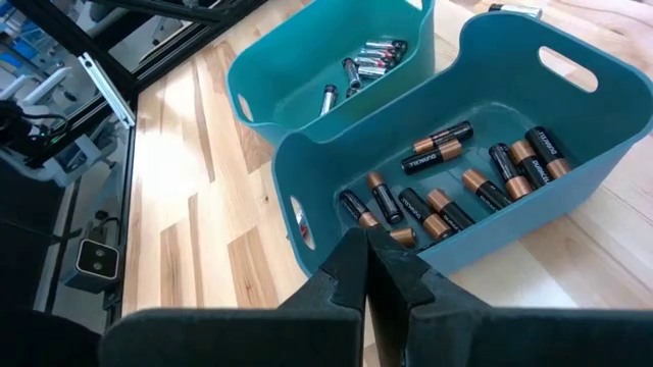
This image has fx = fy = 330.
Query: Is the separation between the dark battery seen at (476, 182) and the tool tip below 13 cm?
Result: No.
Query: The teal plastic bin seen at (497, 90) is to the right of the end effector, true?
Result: Yes.
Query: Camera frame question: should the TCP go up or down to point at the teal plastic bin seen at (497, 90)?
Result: Head up to aim at the teal plastic bin seen at (497, 90).
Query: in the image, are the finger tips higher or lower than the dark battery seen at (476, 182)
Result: In the image, the finger tips appear lower than the dark battery seen at (476, 182).
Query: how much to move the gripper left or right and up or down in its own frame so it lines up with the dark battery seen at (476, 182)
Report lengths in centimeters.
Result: The sideways and vertical offset from the gripper's axis to the dark battery seen at (476, 182) is 10 cm to the right and 3 cm down.
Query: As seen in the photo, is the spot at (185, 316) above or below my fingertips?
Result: The spot at (185, 316) appears below the fingertips in the photo.
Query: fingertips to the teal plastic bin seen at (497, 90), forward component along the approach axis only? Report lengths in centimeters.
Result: 19 cm in the pointing direction.
